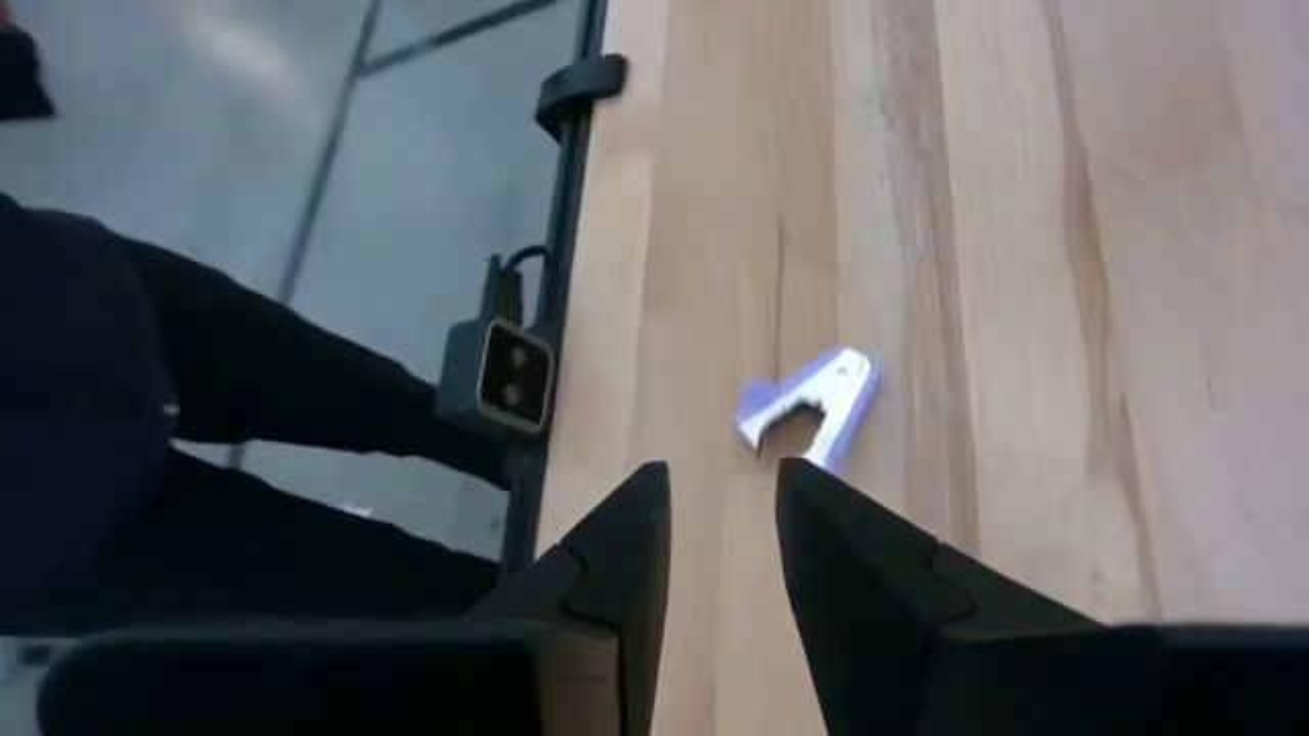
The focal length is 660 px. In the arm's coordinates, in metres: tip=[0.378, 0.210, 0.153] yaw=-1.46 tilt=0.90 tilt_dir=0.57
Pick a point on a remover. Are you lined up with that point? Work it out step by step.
Remover: pixel (806, 399)
Going straight down, the gripper lands at: (898, 579)
Error right in the image ≈ -0.021 m
Error up in the image ≈ 0.065 m
Image right, in the arm's axes = (cos(yaw), sin(yaw)) = (cos(-1.46), sin(-1.46)) = (0.111, -0.994)
Image up, in the arm's axes = (-sin(yaw), cos(yaw)) = (0.994, 0.111)
Move = error right × image right + error up × image up = -0.021 × (0.111, -0.994) + 0.065 × (0.994, 0.111) = (0.062, 0.028) m
Target = tip + move = (0.378, 0.210) + (0.062, 0.028) = (0.440, 0.238) m
Length of the move = √(0.062² + 0.028²) = 0.068 m
Lined up (within 0.02 m)? 0.068 ≥ 0.02, so no
